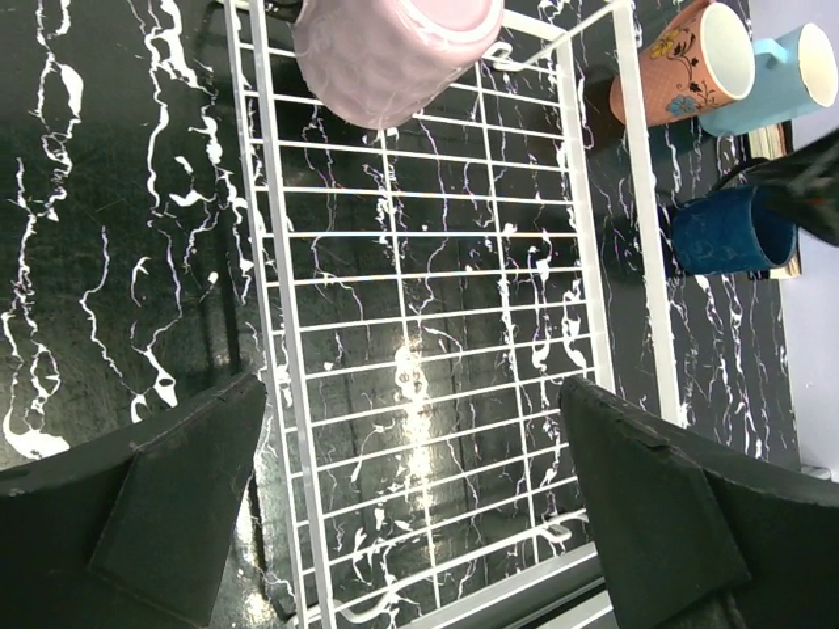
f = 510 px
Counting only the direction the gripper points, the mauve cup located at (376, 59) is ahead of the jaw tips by 18 centimetres.
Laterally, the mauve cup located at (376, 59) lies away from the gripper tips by 2 centimetres to the left.
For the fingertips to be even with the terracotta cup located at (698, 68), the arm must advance 35 centimetres.
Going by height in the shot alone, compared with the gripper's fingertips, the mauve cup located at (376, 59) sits higher.
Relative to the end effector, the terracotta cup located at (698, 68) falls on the right.
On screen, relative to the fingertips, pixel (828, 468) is lower.
